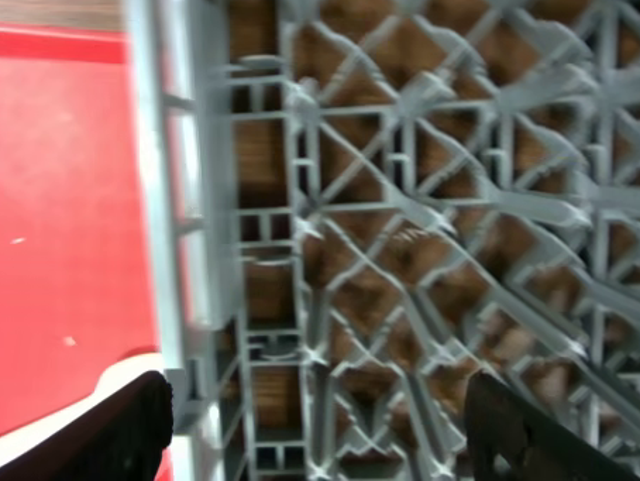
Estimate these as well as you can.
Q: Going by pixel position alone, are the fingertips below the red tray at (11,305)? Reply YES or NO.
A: YES
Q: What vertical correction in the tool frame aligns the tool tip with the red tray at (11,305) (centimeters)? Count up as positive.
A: -9.4
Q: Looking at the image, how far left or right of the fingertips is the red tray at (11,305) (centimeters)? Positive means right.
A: -19.4
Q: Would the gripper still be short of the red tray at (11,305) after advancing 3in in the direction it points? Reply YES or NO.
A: YES
